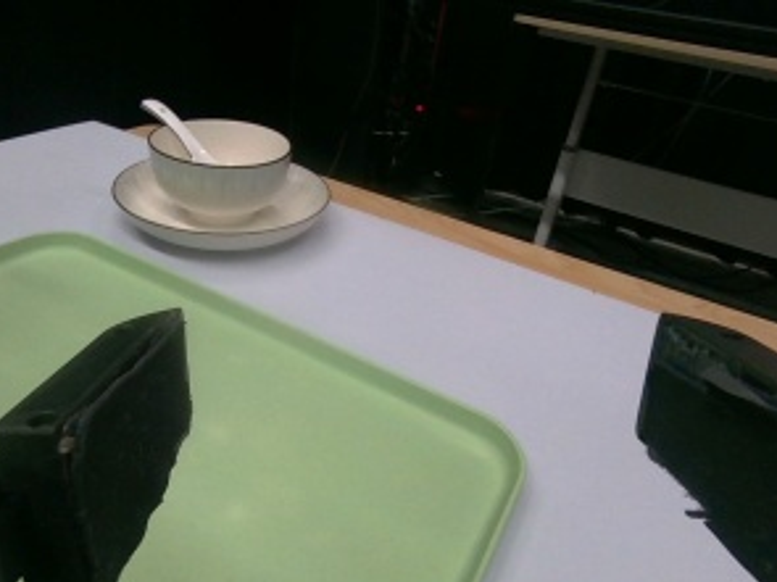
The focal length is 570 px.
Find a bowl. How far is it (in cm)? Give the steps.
Location: (227, 190)
Edge pixels: (154, 171), (288, 171)
Size in the image = 288 - 154 = 134 px
Real size ~ 10.2 cm
Depth = focal length * real size / size in the image = 570 * 10.2 / 134 = 43.4 cm
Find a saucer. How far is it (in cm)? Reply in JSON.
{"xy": [285, 217], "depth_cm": 48.1}
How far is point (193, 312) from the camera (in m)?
0.379
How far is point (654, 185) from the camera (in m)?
1.632
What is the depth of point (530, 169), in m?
2.022
